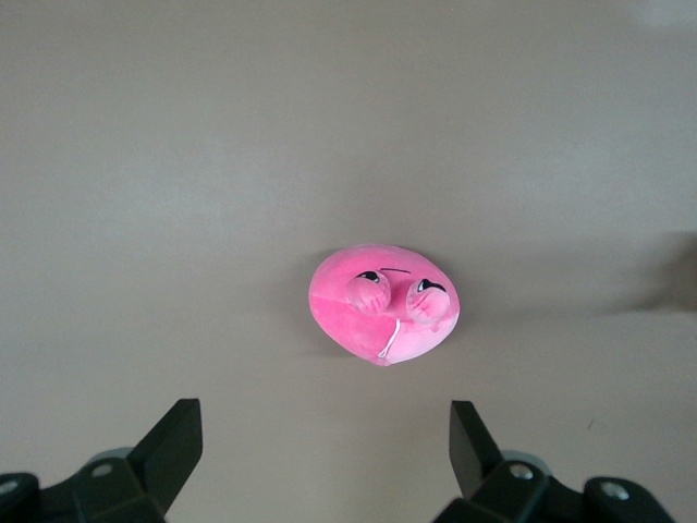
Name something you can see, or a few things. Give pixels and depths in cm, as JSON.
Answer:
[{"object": "pink toy", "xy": [383, 303], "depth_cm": 42.3}]

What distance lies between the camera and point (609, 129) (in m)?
0.587

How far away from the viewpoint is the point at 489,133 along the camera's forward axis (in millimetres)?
589

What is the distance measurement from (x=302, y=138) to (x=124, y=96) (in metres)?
0.255

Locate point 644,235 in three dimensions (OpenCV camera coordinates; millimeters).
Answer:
(421, -44, 602)

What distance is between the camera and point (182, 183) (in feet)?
1.959

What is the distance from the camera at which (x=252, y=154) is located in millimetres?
593

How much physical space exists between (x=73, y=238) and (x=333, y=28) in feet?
1.554

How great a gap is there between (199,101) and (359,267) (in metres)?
0.334

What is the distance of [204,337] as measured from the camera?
0.620 meters

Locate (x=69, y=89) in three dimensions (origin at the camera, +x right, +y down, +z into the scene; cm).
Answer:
(-39.5, -24.6, 58.4)

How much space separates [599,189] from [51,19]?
79.7 cm

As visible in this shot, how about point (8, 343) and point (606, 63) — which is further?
point (8, 343)

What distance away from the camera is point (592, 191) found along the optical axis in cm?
59.6

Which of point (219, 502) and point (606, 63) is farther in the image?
point (219, 502)

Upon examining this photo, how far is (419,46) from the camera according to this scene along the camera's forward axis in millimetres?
577

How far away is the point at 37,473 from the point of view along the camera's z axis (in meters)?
0.640
